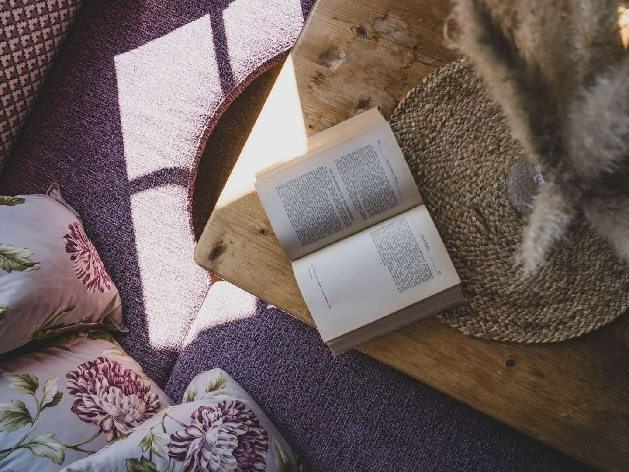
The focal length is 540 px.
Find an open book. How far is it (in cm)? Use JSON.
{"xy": [359, 233], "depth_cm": 67.2}
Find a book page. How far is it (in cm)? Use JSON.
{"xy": [374, 273], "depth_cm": 65.4}
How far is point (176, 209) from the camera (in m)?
0.94
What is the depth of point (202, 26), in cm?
96.9
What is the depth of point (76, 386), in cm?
74.7
